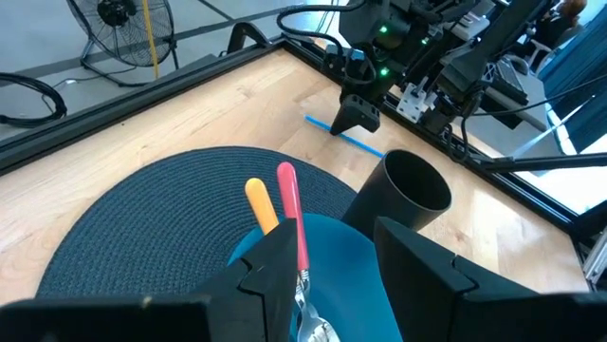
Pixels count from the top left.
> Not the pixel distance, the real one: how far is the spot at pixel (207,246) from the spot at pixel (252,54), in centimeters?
~39.6 cm.
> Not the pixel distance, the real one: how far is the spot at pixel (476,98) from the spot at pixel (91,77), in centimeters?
~179.1 cm.
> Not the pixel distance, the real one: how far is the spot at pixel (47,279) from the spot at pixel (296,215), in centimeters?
~19.9 cm.
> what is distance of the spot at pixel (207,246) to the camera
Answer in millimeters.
~305 mm.
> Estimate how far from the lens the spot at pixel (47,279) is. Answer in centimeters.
~23.4 cm.
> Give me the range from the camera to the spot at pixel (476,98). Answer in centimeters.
~56.7 cm.
